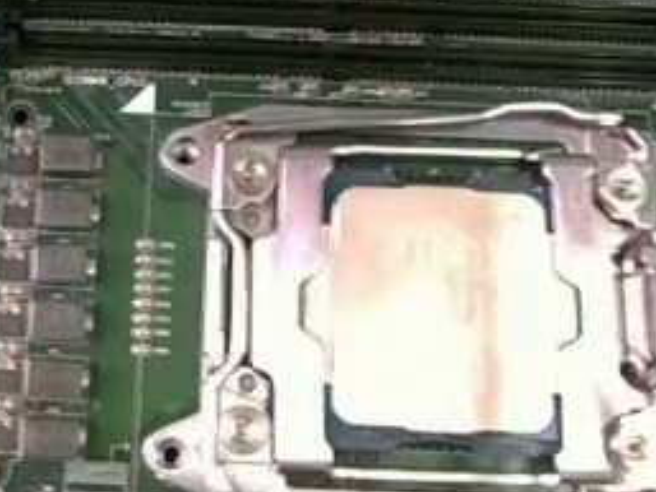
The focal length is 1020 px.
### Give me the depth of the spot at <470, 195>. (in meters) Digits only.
0.190

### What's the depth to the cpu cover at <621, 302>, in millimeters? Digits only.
194

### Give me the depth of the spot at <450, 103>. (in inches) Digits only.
7.9

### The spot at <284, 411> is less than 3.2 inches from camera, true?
nope

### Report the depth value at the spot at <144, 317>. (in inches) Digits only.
7.3

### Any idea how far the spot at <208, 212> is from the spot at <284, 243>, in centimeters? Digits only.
1.6

